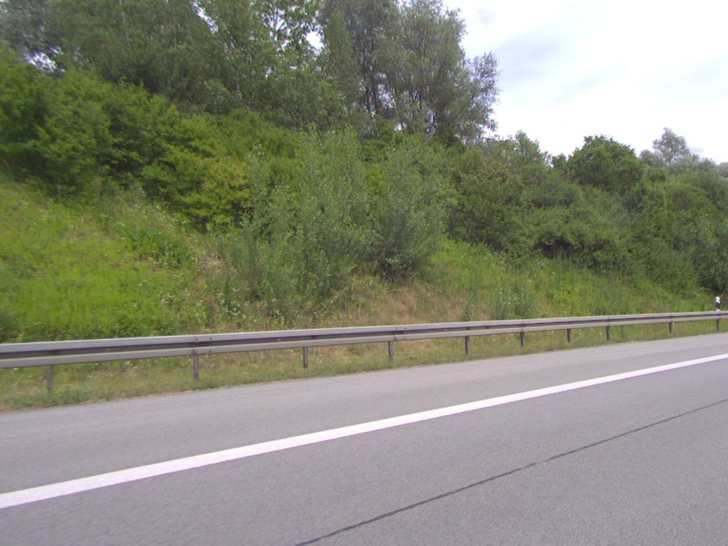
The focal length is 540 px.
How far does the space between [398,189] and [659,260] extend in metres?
18.6

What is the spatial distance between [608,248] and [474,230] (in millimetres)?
8806

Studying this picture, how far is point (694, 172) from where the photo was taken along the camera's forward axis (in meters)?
39.3

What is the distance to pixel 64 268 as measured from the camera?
13.1 meters

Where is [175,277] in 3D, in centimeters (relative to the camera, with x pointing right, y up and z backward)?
(-487, -12, -1445)

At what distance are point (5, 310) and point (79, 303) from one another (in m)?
1.36

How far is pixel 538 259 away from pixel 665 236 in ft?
37.2

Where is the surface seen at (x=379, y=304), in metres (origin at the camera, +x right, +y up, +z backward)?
(0.50, -0.95, -16.76)

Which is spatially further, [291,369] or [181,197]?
[181,197]

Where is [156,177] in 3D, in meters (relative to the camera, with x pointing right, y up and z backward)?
(-6.52, 2.91, -17.66)

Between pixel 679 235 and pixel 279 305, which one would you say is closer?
pixel 279 305

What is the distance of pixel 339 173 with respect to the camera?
1874cm

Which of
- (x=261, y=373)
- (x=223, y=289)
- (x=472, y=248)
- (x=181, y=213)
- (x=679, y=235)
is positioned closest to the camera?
(x=261, y=373)

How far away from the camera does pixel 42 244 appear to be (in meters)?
13.5

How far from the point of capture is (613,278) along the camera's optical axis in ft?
87.2

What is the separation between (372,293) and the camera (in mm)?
17259

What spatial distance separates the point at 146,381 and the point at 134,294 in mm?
4267

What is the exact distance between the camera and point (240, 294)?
1404cm

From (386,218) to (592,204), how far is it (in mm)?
14291

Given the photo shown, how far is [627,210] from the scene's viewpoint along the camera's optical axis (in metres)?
29.6

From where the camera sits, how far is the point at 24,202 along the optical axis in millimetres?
14817

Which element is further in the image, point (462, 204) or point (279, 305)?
point (462, 204)

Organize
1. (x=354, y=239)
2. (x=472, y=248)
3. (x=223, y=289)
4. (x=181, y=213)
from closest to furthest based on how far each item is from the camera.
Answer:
(x=223, y=289) → (x=181, y=213) → (x=354, y=239) → (x=472, y=248)
